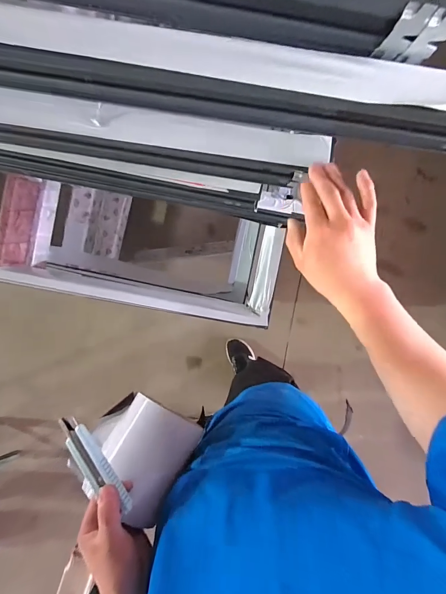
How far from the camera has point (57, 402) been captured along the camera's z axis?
1559 mm

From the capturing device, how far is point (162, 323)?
63.11 inches

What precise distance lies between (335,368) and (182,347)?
762 millimetres

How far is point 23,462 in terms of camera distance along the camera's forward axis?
69.02 inches

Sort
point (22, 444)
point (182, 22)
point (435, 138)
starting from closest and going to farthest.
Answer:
point (182, 22), point (435, 138), point (22, 444)

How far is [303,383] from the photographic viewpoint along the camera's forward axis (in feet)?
5.07

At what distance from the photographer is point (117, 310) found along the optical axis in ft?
5.13

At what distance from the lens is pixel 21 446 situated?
1728 millimetres

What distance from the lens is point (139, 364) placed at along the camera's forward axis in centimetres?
160.5

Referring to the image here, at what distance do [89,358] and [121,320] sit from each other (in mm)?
253

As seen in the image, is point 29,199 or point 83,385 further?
point 83,385

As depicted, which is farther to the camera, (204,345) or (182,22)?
(204,345)

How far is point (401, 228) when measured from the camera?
5.267ft

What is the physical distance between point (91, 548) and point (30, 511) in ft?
6.67

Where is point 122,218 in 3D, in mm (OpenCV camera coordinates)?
(-423, -331, 1301)

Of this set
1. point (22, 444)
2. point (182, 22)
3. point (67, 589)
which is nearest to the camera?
point (182, 22)

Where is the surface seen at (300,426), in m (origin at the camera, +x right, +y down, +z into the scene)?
(0.115, 0.195, 0.463)

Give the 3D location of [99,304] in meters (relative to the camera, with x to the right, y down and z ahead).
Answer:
(-0.612, 0.037, 1.537)

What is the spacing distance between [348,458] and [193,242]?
124.8 cm

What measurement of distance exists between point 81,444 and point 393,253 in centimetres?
169.5

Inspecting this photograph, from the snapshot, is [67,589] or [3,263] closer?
[67,589]

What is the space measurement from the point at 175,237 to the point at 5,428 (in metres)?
1.39

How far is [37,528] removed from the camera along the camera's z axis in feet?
6.15
